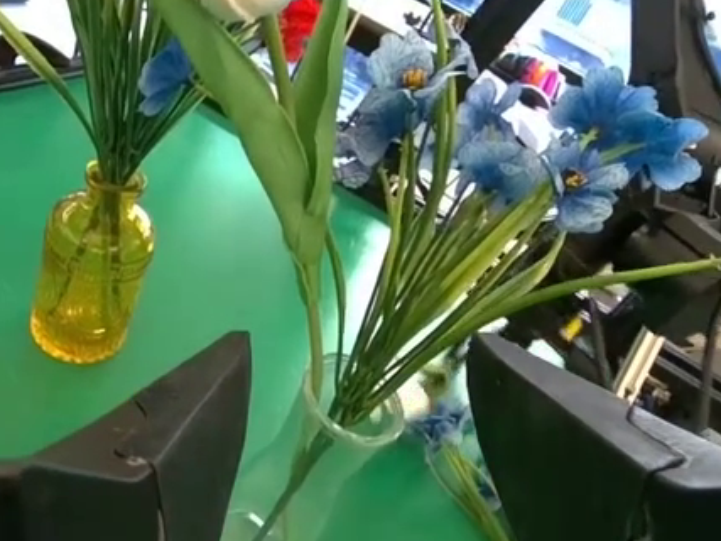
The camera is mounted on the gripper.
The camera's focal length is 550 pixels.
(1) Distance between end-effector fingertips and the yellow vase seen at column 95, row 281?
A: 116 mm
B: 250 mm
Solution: B: 250 mm
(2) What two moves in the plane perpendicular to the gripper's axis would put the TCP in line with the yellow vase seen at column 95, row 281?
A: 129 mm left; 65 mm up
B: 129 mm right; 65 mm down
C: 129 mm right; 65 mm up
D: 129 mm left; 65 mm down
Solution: D: 129 mm left; 65 mm down
